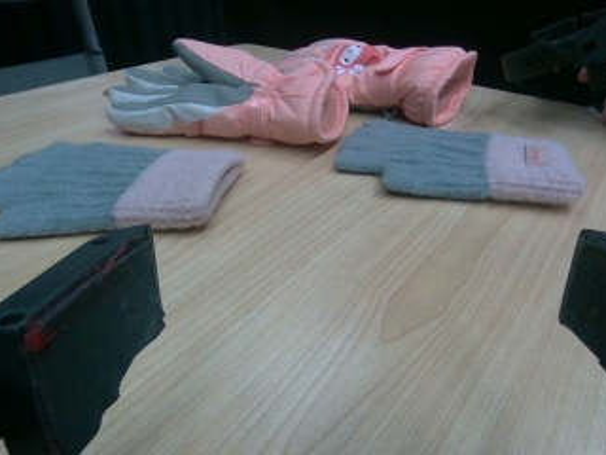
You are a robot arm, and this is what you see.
Operator: what depth is the point at column 451, row 154 at
(in centimeters) Number only.
Robot: 27.7
Operator: Depth-wise, the point at column 421, row 435 or the point at column 402, row 54: which comes first?
Robot: point at column 421, row 435
Operator: depth check: the point at column 436, row 234 vs the point at column 356, row 135, which is farther
Robot: point at column 356, row 135
Operator: From where this photo was taken, how far away is the point at column 65, row 298? (in centimeters) Number only.
Robot: 6.5
Operator: Give the depth of the point at column 459, row 419 relative to the camera. (in centimeters) Number only.
Robot: 13.5
